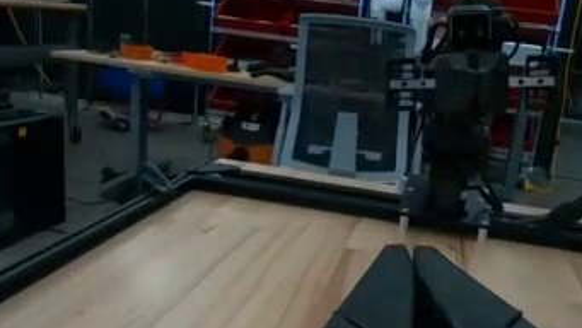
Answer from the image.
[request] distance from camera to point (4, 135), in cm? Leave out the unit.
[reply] 256.7
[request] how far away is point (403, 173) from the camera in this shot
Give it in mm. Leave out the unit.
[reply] 2290
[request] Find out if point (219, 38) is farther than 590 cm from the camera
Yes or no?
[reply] no
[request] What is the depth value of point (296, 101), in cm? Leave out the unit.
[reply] 229.6
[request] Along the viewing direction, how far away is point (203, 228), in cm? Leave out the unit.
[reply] 70.3
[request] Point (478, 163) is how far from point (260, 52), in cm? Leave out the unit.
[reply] 318.1
